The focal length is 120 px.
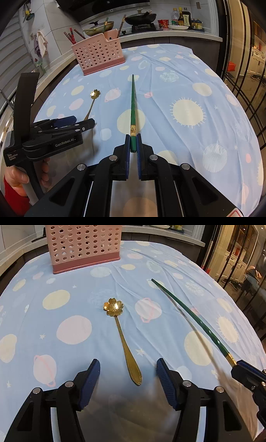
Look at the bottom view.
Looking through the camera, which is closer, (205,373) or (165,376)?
(165,376)

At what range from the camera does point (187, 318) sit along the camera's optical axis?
178 millimetres

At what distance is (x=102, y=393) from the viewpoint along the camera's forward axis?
0.343 feet

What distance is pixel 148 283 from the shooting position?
0.723ft

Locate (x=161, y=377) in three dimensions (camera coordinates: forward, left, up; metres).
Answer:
(0.107, -0.027, -0.041)

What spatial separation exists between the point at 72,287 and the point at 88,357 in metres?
0.143

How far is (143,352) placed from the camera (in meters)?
0.137

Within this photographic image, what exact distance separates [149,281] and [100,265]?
12.8cm

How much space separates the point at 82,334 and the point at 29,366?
0.084 metres

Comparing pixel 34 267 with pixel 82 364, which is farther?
pixel 34 267

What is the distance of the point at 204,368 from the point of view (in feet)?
0.436

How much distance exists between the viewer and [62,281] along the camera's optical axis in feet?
0.652

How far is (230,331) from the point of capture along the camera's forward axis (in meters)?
0.180

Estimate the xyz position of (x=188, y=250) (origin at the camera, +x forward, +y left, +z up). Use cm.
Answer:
(71.2, -44.8, 64.7)

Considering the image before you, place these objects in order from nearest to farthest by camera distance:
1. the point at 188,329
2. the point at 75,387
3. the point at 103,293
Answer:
the point at 75,387 → the point at 188,329 → the point at 103,293

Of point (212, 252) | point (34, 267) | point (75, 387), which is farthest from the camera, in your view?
point (212, 252)

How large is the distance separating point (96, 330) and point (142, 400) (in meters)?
0.097

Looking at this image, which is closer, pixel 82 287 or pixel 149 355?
pixel 149 355

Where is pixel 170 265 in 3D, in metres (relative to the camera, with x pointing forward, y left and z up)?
(0.296, -0.112, 0.195)

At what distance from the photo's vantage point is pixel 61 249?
0.585 ft

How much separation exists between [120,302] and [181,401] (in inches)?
5.58

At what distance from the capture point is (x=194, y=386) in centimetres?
7.2

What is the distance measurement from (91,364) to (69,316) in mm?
89
